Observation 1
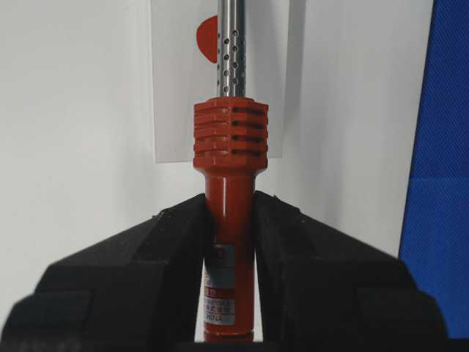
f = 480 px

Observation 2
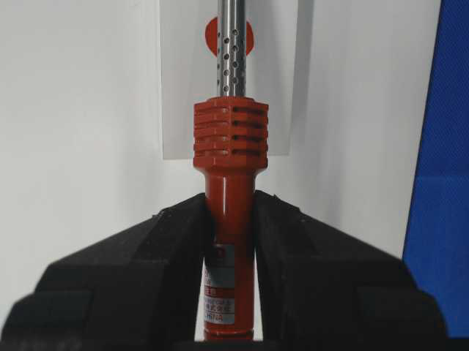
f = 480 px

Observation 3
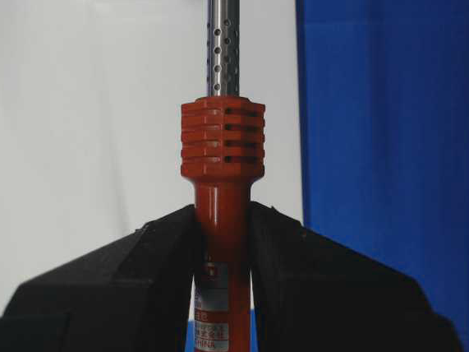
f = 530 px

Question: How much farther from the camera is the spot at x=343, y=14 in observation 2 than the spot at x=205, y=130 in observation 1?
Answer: 0.063 m

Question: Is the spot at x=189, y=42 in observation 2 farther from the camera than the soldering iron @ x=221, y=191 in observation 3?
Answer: Yes

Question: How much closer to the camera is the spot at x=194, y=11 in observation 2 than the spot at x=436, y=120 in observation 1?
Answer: 0.059 m

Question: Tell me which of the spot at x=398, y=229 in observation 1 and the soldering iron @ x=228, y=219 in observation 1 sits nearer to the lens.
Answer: The soldering iron @ x=228, y=219 in observation 1

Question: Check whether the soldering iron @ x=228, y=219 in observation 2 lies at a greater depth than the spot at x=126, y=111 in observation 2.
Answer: No

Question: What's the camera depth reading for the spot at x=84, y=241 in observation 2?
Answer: Approximately 0.220 m

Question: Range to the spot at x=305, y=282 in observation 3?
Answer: Approximately 0.084 m

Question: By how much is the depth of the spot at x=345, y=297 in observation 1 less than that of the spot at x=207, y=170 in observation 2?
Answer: 0.073 m

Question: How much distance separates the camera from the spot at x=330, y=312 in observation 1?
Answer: Approximately 0.074 m

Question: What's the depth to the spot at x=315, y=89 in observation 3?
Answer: Approximately 0.380 m

